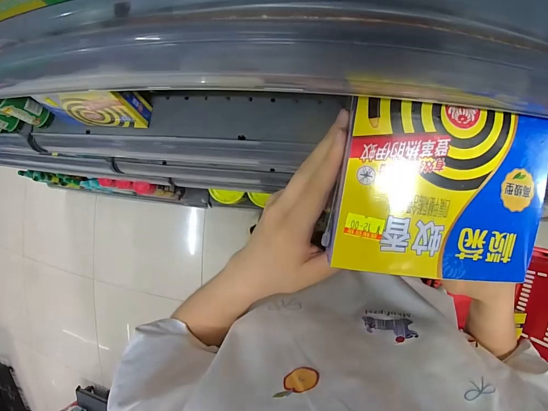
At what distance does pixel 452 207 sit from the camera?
0.561 feet

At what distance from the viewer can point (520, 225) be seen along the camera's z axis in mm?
166

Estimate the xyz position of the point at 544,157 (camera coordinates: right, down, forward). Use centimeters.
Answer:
(16.7, -2.5, 15.6)

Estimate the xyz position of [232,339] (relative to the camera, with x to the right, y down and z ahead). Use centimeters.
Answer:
(-3.9, 12.0, 28.2)

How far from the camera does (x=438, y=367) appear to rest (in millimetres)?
232

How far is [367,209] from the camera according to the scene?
0.578 feet

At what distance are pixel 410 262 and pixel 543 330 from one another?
84.3 cm

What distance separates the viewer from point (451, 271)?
17.5 centimetres

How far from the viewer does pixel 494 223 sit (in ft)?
0.553

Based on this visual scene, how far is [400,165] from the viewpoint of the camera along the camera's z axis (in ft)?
0.558

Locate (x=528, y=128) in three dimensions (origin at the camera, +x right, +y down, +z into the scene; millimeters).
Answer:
(152, -42, 155)

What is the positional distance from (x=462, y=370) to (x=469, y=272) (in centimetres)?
12.2

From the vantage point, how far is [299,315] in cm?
30.3

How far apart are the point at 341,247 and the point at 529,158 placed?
12.8cm

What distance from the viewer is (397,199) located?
174 millimetres
